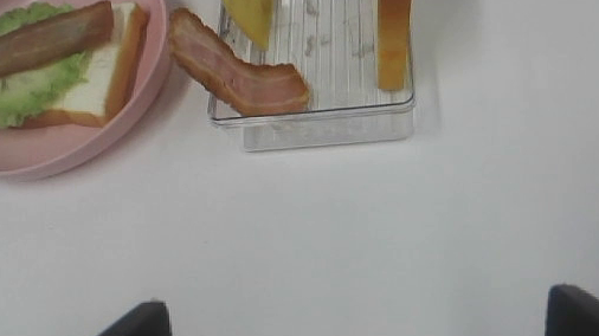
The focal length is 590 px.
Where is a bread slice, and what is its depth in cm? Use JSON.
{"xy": [95, 101], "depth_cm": 42.7}
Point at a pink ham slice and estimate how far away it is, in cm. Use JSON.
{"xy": [256, 89], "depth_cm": 40.4}
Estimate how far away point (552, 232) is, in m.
0.360
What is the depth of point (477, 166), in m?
0.387
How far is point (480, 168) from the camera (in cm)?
38.7
